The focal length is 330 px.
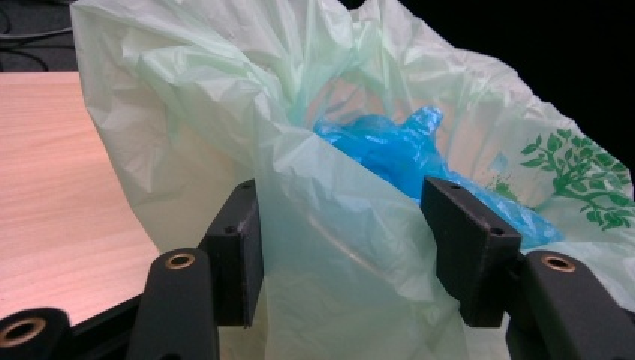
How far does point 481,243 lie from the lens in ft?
0.23

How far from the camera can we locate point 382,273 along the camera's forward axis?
0.259 ft

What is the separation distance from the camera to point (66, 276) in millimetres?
207

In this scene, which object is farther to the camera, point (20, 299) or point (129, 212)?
point (129, 212)

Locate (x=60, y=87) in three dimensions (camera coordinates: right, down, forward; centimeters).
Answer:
(-26.2, -9.4, 32.9)

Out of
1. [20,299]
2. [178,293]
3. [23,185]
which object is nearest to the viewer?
[178,293]

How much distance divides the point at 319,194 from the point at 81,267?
0.21 m

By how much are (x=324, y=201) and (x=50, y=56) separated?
1892mm

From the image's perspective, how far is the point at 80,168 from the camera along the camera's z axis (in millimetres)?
268

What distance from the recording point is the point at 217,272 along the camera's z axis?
0.07 m

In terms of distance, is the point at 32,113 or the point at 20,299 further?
the point at 32,113

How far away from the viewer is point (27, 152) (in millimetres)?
264

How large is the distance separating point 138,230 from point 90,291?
0.170 ft

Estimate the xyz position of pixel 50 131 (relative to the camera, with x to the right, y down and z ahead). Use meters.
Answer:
(-0.238, -0.044, 0.287)

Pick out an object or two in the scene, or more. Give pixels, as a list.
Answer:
- blue bag [390, 150]
- green film [337, 225]

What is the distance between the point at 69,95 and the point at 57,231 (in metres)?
0.17

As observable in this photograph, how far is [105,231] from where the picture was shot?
0.772 ft

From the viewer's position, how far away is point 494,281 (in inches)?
2.76
